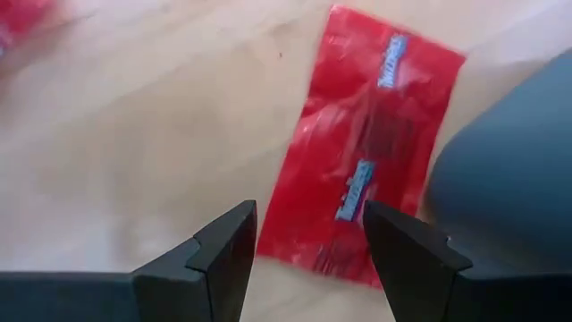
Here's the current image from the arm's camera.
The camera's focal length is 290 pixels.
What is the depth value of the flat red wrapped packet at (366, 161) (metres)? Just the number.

0.128

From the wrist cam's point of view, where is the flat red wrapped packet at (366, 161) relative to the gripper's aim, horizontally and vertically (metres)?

right: 0.025; up: 0.013

